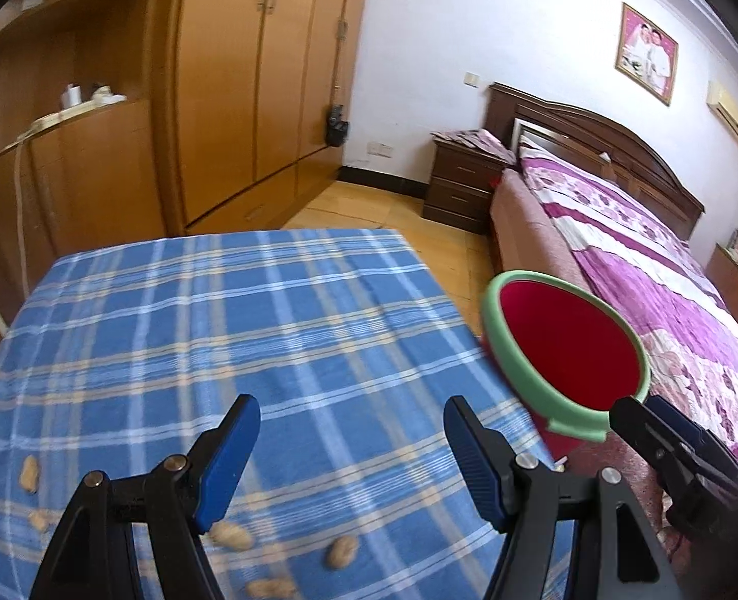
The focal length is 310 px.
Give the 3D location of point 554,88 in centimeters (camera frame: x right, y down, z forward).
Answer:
(124.1, -141.1, 144.7)

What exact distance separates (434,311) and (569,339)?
256mm

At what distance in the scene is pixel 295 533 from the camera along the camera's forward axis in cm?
15.3

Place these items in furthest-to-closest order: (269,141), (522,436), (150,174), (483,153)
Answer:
1. (483,153)
2. (269,141)
3. (150,174)
4. (522,436)

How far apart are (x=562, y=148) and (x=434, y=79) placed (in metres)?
0.936

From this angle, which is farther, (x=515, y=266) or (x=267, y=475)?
(x=515, y=266)

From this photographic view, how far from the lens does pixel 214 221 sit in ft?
3.079

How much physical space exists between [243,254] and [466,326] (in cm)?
28.3

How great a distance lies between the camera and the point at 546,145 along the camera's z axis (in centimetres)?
159.7

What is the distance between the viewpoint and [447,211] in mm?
1855

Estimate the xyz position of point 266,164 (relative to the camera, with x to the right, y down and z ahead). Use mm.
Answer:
(-410, -558, 1146)

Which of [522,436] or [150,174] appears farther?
[150,174]

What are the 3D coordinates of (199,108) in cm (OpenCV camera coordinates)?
(-46.3, -54.4, 66.1)

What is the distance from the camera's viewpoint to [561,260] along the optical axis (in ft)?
2.678

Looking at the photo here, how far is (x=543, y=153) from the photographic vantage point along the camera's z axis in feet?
5.105

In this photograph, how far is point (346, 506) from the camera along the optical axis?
0.173 m

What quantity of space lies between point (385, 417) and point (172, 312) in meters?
0.234

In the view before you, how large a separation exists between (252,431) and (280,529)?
11.2 centimetres

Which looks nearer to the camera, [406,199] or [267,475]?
[267,475]

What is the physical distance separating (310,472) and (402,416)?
0.086 metres

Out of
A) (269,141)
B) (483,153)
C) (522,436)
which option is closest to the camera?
(522,436)

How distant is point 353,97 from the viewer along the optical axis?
184.1 centimetres

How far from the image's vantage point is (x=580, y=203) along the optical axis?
1301 millimetres
